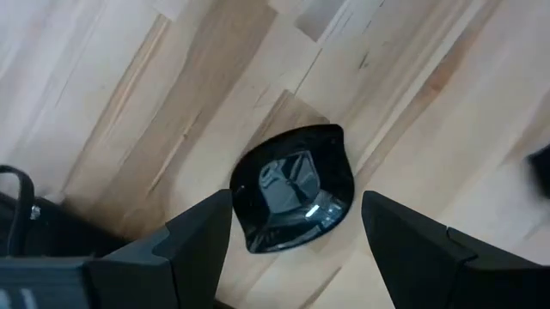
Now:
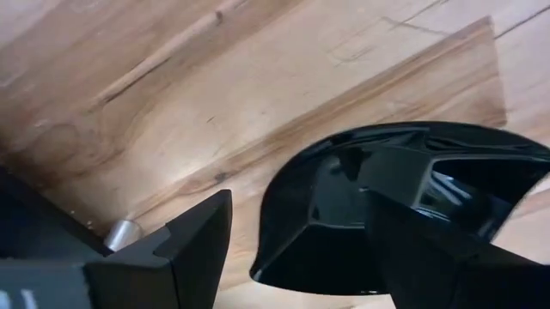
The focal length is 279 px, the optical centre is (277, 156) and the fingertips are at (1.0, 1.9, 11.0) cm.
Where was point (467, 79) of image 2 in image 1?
[297, 111]
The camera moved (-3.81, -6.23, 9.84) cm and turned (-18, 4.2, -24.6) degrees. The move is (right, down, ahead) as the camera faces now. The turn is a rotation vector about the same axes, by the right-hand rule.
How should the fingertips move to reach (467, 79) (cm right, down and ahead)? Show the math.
In image 1: (297, 111)
Lens distortion: small
Corrected for the turn = (297, 111) rotated by (18, -4.2, 24.6) degrees = (316, 26)
Disparity in x = 316 - 467 = -151 px
Pixels from centre = 316 - 277 = 39 px
Depth = (focal length * move right - pixels from centre * move ahead) / disparity = (279 * (-3.81) - 39 * 9.84) / (-151) = (-1062.99 - 383.76) / (-151) = -1446.75 / (-151) = 9.6 cm
Right of the camera = (x - centre x) * depth / focal length = (467 - 277) * 9.6 / 279 = 6.5 cm
Down from the camera = (y - centre y) * depth / focal length = (79 - 156) * 9.6 / 279 = -2.6 cm
Offset = (right, down, depth) - fingertips = (6.5, -2.6, 9.6) - (1.0, 1.9, 11.0) = (5.5, -4.5, -1.4) cm
Between the fingers? no
